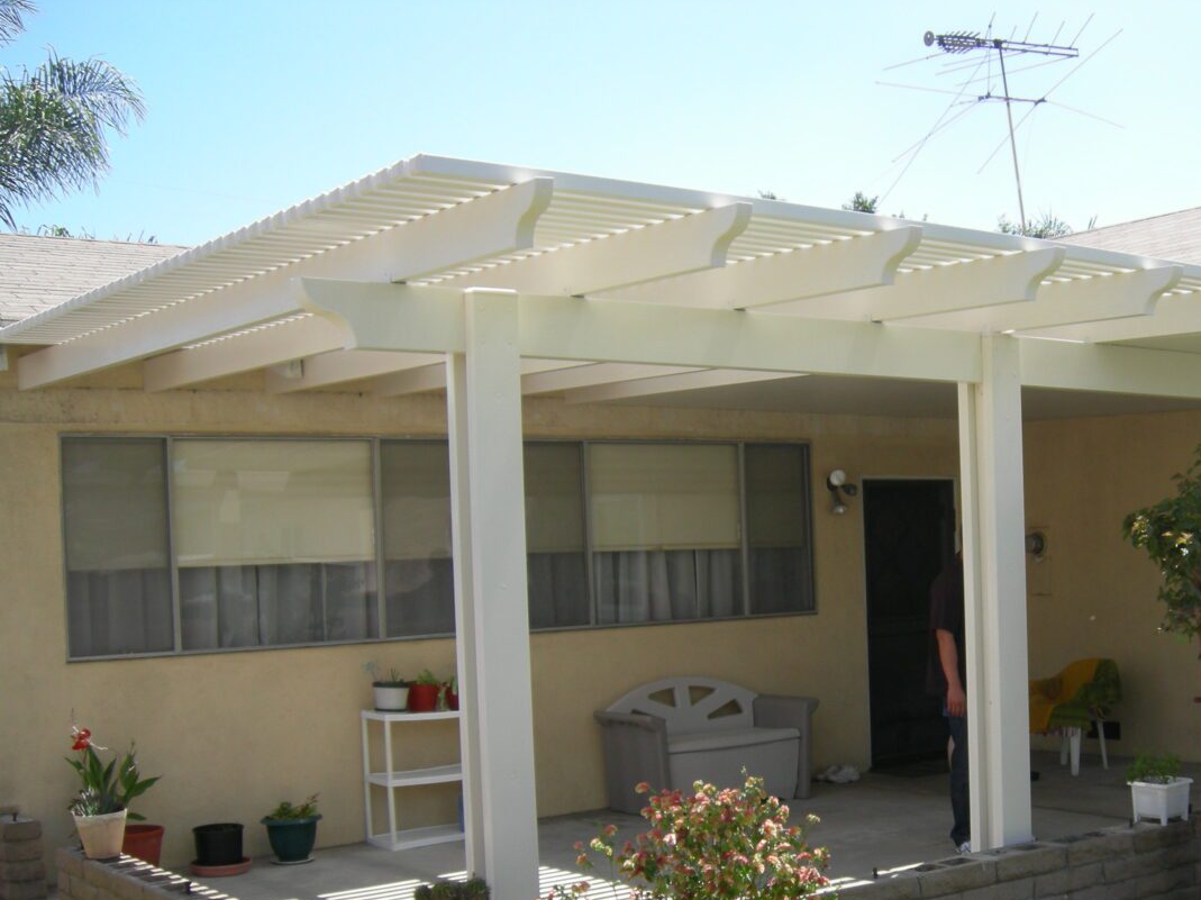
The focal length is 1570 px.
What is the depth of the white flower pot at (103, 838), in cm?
722.7
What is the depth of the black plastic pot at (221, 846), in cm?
820.3
